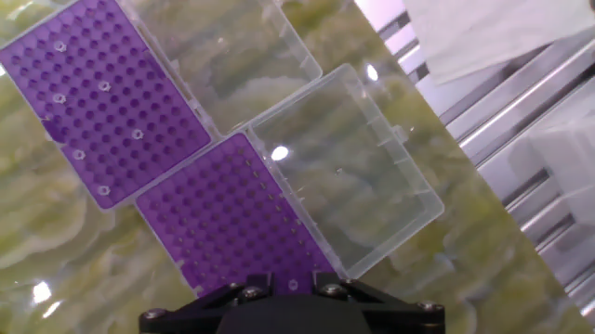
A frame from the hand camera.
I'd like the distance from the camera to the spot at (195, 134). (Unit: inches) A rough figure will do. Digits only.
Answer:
10
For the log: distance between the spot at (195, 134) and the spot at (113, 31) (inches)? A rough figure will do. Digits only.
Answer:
3
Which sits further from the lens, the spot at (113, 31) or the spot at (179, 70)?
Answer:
spot at (179, 70)
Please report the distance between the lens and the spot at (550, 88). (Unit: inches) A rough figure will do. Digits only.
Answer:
13
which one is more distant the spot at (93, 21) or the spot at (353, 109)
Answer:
spot at (353, 109)
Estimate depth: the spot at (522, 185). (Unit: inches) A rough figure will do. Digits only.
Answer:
12
